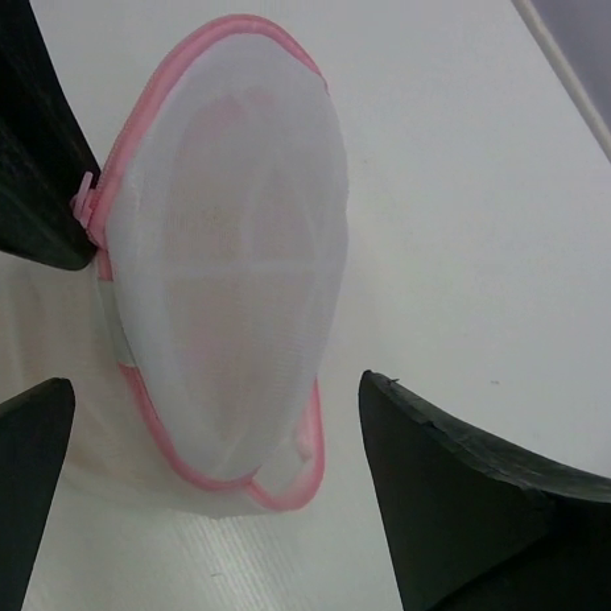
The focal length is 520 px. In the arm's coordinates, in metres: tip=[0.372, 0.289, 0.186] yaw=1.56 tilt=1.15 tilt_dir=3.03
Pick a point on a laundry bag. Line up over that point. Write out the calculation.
Laundry bag: at (188, 339)
Where the gripper would land: (208, 392)
Gap right in the picture ≈ -0.007 m
Gap up in the picture ≈ 0.014 m
Picture right, in the arm's axes = (cos(yaw), sin(yaw)) = (cos(1.56), sin(1.56)) = (0.011, 1.000)
Picture up, in the arm's axes = (-sin(yaw), cos(yaw)) = (-1.000, 0.011)
Move = gap right * picture right + gap up * picture up = -0.007 * (0.011, 1.000) + 0.014 * (-1.000, 0.011) = (-0.014, -0.007) m
Target = tip + move = (0.372, 0.289) + (-0.014, -0.007) = (0.358, 0.282) m
Distance to move = sqrt((-0.014)^2 + (-0.007)^2) = 0.016 m
Lined up before the move (within 0.02 m)? 0.016 < 0.02, so yes
